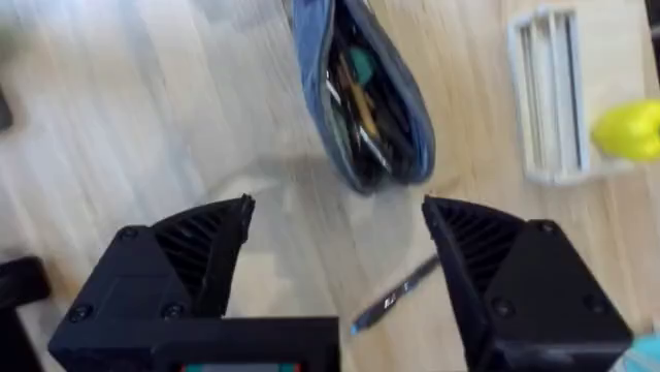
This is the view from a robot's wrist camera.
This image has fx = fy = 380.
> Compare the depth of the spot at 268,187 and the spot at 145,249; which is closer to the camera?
The spot at 145,249.
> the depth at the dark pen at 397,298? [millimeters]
441mm.
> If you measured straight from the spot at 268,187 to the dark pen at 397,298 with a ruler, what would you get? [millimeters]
197mm.
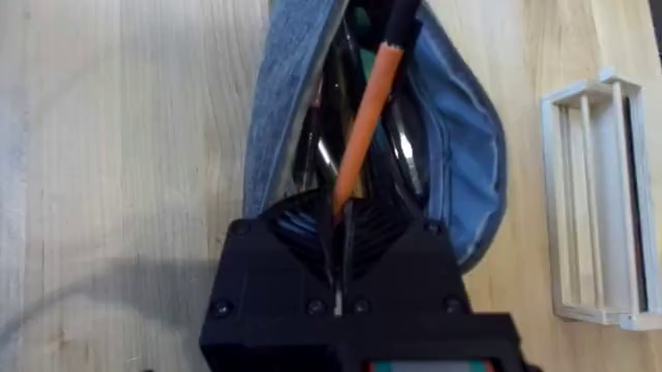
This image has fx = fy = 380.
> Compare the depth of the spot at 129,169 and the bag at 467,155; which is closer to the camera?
The bag at 467,155.
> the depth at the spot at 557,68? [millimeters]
351mm.
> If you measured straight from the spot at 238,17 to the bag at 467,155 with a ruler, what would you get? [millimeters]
179mm.
